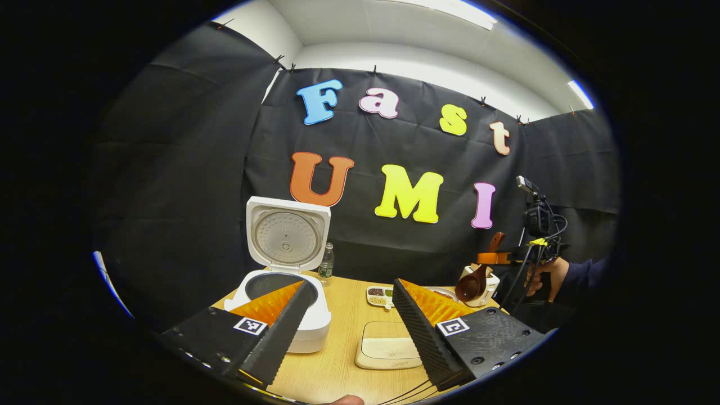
Work out how far the surface at (331, 188) is from the camera's viewpoint.
0.834 meters or so.
The surface at (435, 279) from the surface at (375, 203), distance?
I'd say 0.587 meters.
how far between the surface at (270, 144) and the surface at (469, 214)
Roughly 1.119 meters.
Looking at this photo, what's the depth of the surface at (469, 214)?
Looks like 0.828 meters.
